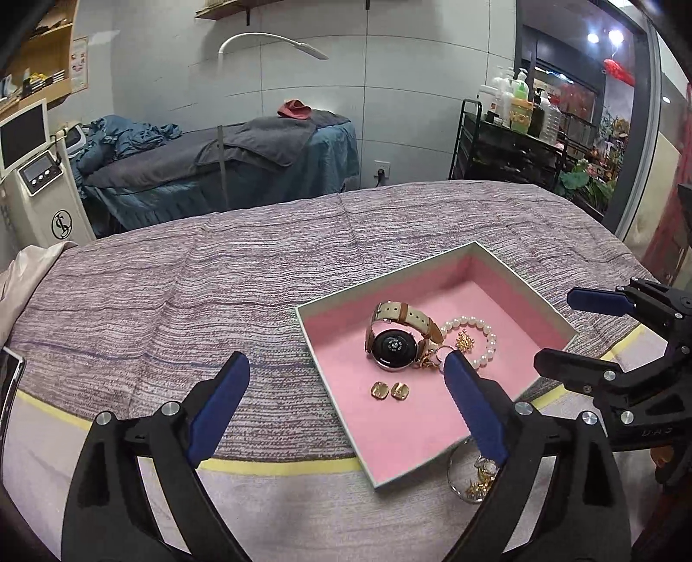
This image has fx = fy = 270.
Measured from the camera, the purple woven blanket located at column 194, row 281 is 11.6 in away.
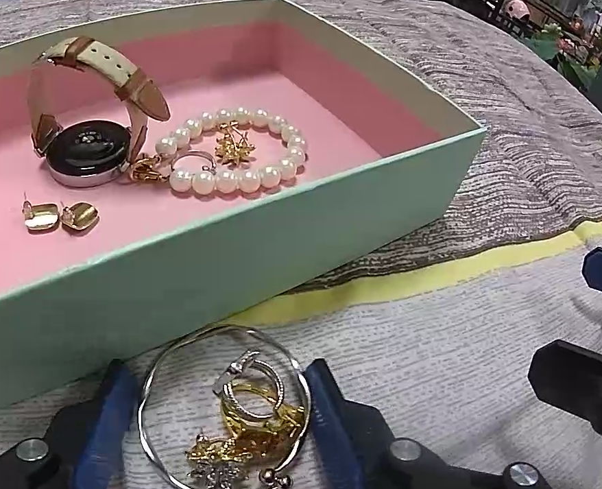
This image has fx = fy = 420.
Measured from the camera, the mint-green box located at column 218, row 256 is 4.1 in away.
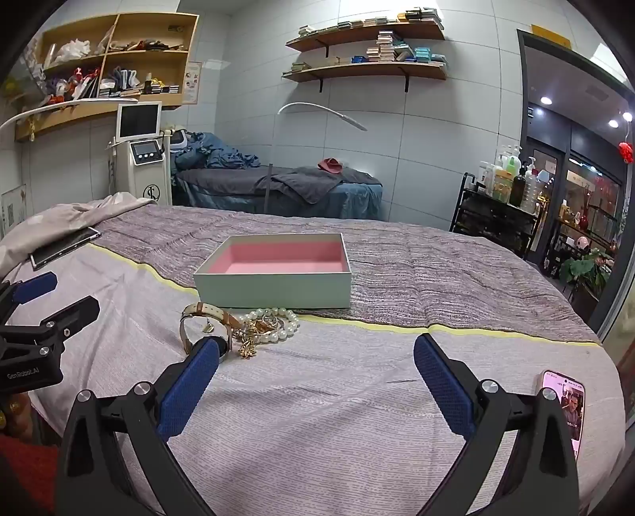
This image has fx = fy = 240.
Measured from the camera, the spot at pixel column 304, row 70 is 52.2 in away.
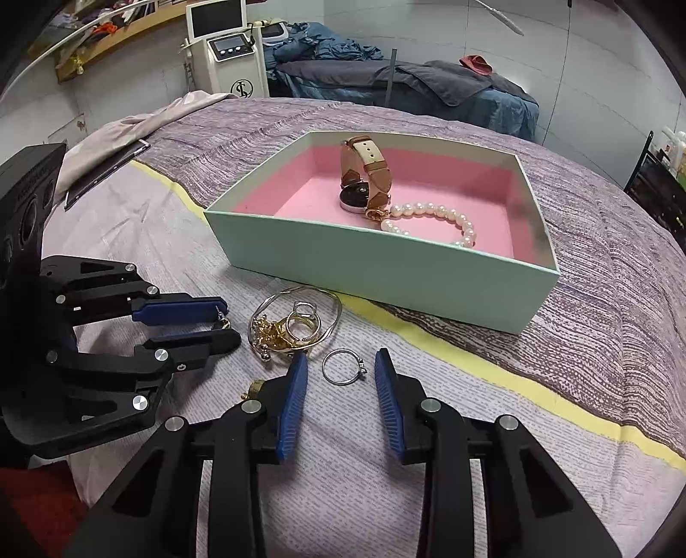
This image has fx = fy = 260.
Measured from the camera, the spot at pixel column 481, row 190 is 8.0 in away.
